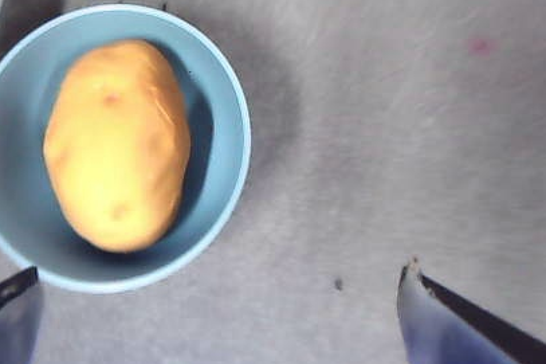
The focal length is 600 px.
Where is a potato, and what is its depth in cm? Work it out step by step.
Pixel: (117, 140)
Opposite edges: (99, 47), (135, 250)
Size in the image = √((135 − 99)² + (250 − 47)²) = 206 px
Real size ≈ 9.1 cm
Depth = focal length × real size ÷ size in the image = 600 × 9.1 ÷ 206 = 26.5 cm
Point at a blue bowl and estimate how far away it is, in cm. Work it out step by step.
Pixel: (10, 184)
Opposite edges: (109, 6), (109, 292)
Size in the image = 292 − 6 = 286 px
Real size ≈ 12.3 cm
Depth = focal length × real size ÷ size in the image = 600 × 12.3 ÷ 286 = 25.8 cm
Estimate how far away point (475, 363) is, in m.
0.088
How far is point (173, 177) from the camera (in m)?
0.265
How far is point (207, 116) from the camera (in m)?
0.293
